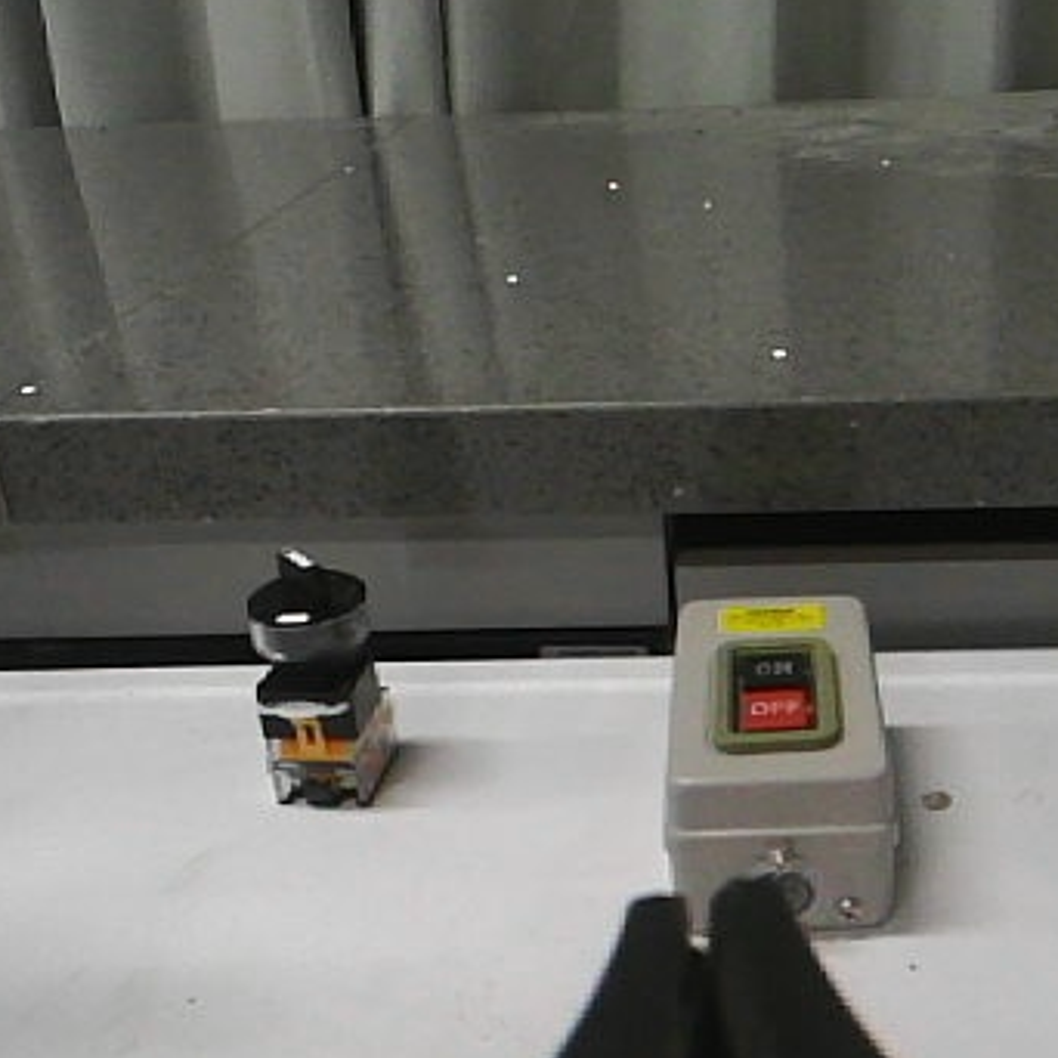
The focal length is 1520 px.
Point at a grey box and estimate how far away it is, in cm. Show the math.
Location: (781, 762)
Edges: (669, 764), (892, 764)
Size in pixels = 892 - 669 = 223 px
Physical size ≈ 5.6 cm
Depth = focal length · physical size / size in pixels = 1520 · 5.6 / 223 = 38.2 cm
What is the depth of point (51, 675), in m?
0.548
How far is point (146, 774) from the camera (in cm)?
48.5
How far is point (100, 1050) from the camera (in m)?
0.375
